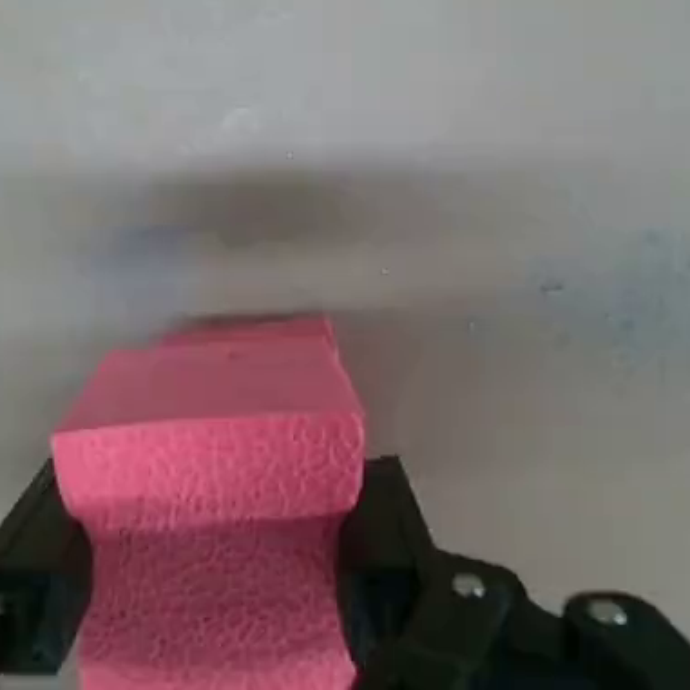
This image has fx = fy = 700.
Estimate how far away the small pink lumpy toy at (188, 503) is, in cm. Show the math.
True span ≈ 4.9 cm
Edge pixels: (66, 503), (354, 503)
Span in pixels = 354 - 66 = 288 px
Distance from the camera = focal length · true span / span in pixels = 700 · 4.9 / 288 = 11.9 cm
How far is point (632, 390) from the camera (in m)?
0.265
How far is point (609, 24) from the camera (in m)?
0.243
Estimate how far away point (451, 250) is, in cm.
25.6
